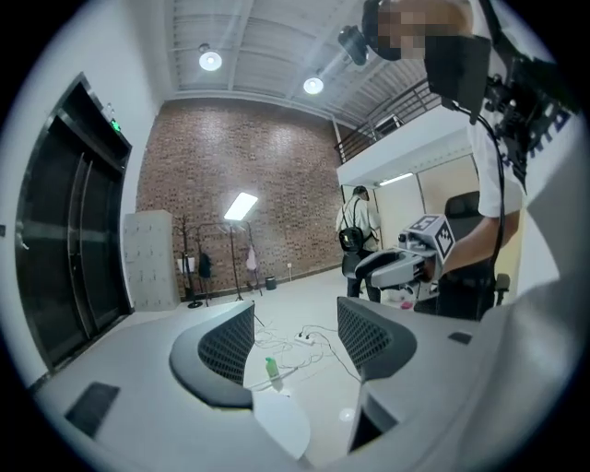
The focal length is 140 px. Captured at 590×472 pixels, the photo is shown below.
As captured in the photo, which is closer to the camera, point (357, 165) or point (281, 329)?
point (281, 329)

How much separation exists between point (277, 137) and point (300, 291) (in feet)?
12.99

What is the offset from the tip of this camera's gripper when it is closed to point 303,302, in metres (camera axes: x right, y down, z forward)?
(0.112, 1.050, 1.947)

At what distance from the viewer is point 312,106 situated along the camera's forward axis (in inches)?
152.51

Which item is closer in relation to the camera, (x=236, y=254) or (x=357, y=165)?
(x=236, y=254)

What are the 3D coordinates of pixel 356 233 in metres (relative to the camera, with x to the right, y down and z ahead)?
(0.601, 0.006, 1.327)

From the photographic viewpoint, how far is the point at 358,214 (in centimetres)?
136.1

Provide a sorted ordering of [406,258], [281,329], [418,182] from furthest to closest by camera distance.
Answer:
[418,182] → [281,329] → [406,258]

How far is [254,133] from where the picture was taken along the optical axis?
10.464ft

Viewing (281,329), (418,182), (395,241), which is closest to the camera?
(281,329)

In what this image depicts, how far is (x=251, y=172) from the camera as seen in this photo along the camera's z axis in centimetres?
309.0

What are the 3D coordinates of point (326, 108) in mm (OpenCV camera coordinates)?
(1115, -4555, 4002)

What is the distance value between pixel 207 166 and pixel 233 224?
59.12 inches

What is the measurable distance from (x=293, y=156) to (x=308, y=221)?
1897mm

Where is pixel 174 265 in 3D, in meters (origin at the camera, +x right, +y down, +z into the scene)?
(-2.451, 0.648, 2.250)

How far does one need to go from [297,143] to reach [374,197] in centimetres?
275.3

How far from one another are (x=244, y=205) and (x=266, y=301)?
1.66 m

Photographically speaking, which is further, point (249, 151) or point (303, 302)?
point (249, 151)

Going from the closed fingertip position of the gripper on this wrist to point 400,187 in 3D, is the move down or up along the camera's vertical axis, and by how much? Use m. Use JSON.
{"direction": "up", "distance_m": 0.824}

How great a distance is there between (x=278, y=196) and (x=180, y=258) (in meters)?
2.60

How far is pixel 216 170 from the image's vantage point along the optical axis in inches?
108.42

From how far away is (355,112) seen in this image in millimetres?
4101

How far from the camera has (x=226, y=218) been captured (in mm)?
1578

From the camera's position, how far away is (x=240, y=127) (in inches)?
119.26

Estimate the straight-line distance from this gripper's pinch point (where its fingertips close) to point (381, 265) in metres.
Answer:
0.22

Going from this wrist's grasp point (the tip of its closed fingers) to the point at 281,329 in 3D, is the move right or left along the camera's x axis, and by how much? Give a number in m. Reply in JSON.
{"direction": "left", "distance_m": 0.177}

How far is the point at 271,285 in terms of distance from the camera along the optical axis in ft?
9.33
